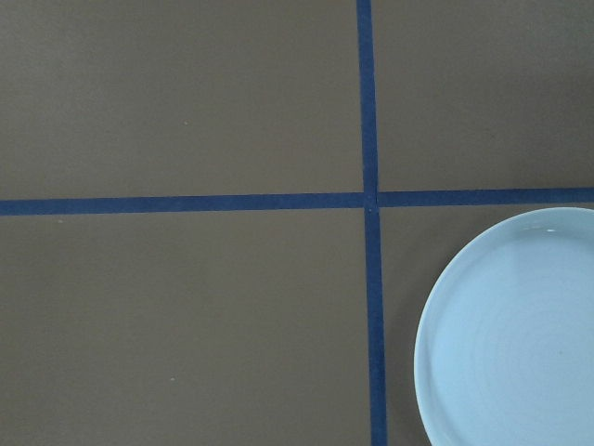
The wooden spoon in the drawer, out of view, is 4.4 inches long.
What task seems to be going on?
No clear task is visible, though the camera may be approaching the dish on the surface.
Length of the straight line joining the spot at pixel (35, 350) and the ringed plate near (520, 334)? Reply in plain English.
Between the spot at pixel (35, 350) and the ringed plate near (520, 334), the distance is 307 mm.
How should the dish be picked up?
Grip it gently by the rim.
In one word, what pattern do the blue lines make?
Cross
Does the gap between the lens and the spot at pixel (283, 53) exceed 600 mm? Reply YES or NO.
NO
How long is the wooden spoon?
The wooden spoon is 4.4 inches long.
